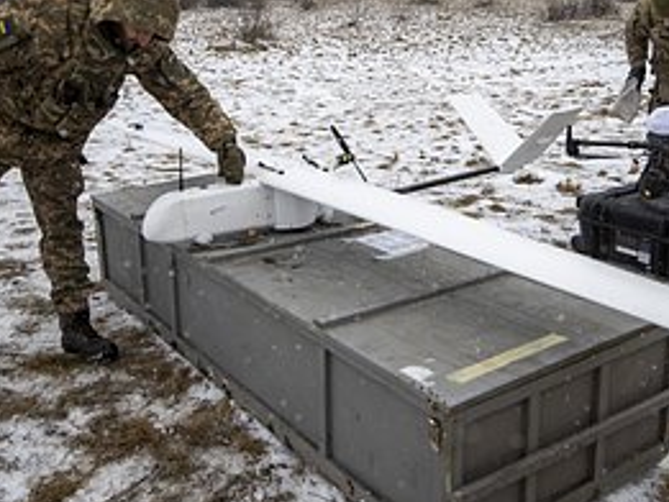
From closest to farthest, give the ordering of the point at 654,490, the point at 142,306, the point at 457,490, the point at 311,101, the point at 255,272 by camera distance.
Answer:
the point at 457,490, the point at 654,490, the point at 255,272, the point at 142,306, the point at 311,101

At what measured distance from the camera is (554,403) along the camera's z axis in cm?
223

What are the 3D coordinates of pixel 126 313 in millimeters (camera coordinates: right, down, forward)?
(-1075, 332, 4276)

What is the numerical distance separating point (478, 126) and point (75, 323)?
2297mm

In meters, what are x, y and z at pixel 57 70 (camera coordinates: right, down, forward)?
(-1.10, -0.73, 3.28)

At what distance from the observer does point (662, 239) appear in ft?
11.8

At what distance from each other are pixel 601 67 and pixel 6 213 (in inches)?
392

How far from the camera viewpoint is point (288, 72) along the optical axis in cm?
1281

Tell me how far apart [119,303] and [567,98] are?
762 cm

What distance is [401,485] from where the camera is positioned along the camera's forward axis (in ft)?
7.47

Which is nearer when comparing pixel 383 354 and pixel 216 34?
pixel 383 354

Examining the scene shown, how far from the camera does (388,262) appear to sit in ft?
10.2

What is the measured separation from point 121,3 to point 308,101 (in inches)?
295

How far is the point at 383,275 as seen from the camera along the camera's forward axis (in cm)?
295

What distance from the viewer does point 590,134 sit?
801 cm

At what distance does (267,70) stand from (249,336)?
10684mm

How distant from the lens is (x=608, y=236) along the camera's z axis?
12.6 ft

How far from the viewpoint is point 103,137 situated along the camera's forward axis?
28.1 ft

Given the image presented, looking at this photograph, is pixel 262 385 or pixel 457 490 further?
pixel 262 385

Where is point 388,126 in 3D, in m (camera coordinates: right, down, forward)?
(0.64, -1.41, 8.60)

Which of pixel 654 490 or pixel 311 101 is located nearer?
pixel 654 490

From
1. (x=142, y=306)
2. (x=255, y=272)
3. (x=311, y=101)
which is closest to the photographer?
(x=255, y=272)

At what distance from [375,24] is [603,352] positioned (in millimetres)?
18149
